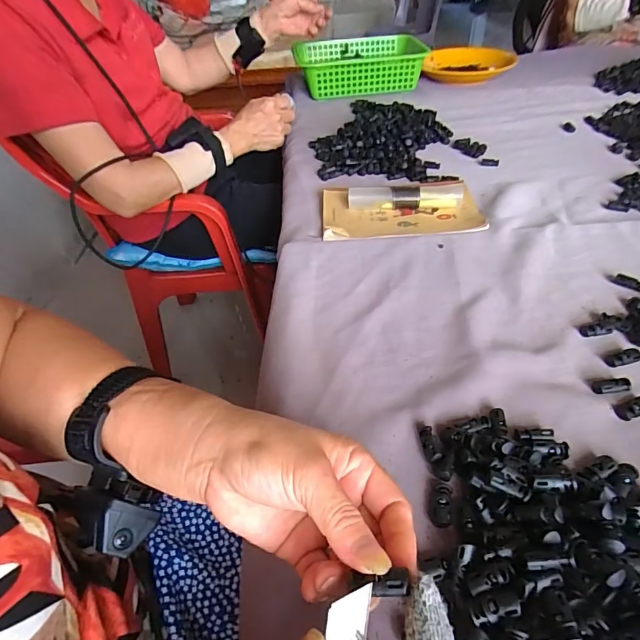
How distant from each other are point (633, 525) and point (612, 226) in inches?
15.92

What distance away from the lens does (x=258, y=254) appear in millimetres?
878

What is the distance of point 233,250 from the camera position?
0.808 meters

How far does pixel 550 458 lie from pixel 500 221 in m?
0.345

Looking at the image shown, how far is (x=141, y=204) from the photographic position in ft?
2.283

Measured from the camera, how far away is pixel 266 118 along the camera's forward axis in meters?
0.770

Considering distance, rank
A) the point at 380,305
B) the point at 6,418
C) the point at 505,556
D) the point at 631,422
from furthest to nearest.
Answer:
the point at 380,305 > the point at 631,422 > the point at 6,418 > the point at 505,556

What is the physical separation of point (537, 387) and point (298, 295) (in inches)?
9.88

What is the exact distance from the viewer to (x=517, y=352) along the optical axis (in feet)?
1.201

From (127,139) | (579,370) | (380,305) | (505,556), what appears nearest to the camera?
(505,556)

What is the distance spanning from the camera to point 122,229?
0.860m

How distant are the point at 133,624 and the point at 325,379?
21.6cm

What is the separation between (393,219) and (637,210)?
0.329m

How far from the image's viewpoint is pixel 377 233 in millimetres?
550

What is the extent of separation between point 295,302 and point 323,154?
425mm

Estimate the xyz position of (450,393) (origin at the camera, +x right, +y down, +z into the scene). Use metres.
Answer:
(0.109, 0.062, 0.342)

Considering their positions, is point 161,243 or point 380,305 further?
point 161,243

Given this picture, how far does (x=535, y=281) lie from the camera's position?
17.44 inches

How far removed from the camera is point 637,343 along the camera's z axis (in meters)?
0.365

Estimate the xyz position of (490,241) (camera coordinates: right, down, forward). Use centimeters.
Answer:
(20.6, -9.3, 50.5)

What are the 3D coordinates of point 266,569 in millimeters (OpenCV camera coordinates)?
(-34, 159, 259)

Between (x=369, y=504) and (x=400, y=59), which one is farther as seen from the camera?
(x=400, y=59)

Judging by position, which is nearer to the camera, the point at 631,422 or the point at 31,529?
the point at 31,529
